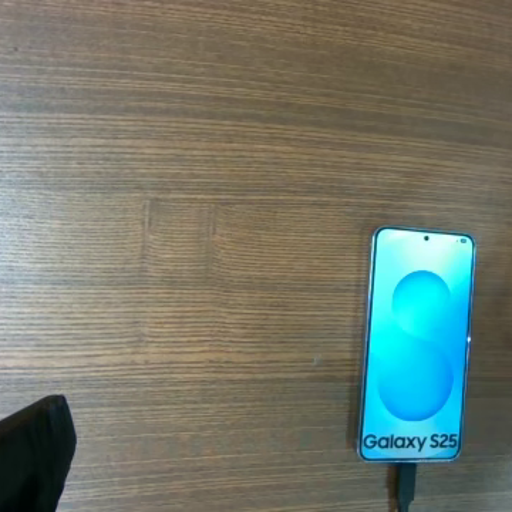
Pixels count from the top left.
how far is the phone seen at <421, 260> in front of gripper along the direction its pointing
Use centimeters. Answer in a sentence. In the pointing direction, the distance still to close between the jaws and the phone seen at <421, 260> is 19.0 cm.
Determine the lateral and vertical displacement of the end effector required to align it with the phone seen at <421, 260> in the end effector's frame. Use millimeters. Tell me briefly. You'd move 76 mm to the right and 58 mm down.
